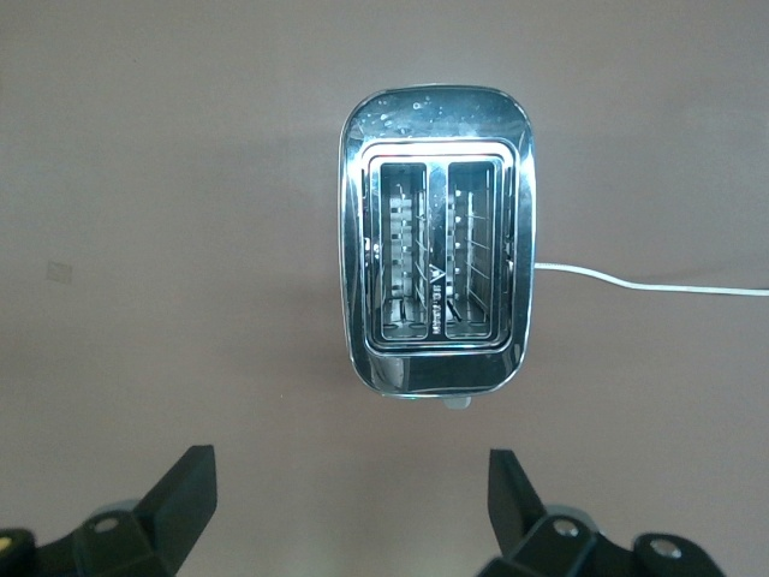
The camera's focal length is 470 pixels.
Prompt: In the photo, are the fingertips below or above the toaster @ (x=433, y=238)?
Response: The fingertips appear below the toaster @ (x=433, y=238) in the photo.

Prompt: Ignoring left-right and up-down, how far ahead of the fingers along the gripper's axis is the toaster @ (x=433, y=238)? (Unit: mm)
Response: That'd be 217 mm.

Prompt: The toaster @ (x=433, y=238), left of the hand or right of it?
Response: right

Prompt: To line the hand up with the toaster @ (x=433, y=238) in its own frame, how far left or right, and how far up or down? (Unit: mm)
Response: It's 49 mm to the right and 76 mm up in the gripper's frame.

